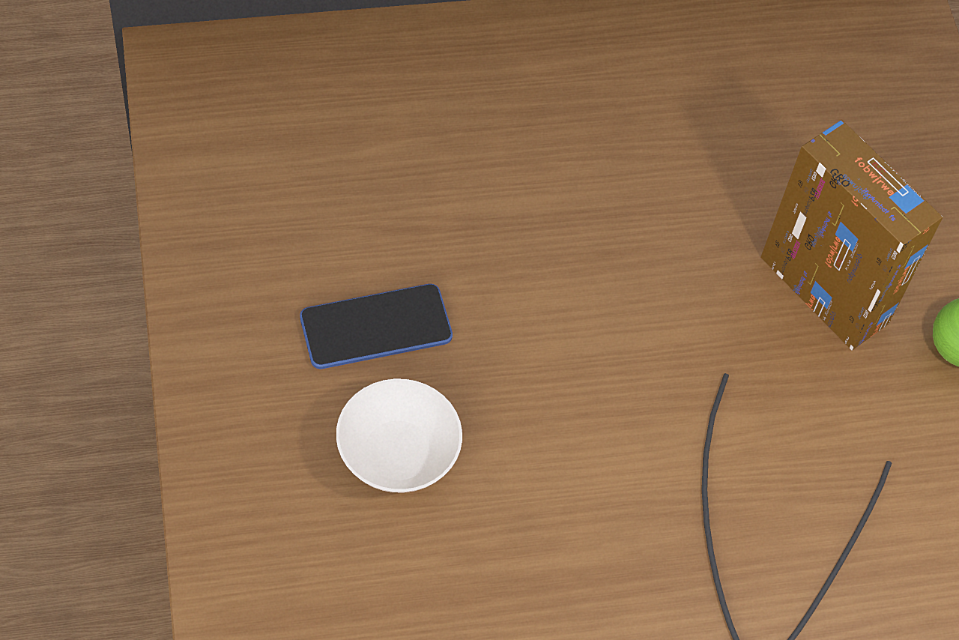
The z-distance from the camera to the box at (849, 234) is 2.03 m.
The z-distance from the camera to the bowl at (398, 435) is 2.06 m.
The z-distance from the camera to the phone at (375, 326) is 2.12 m.
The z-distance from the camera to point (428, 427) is 2.06 m.
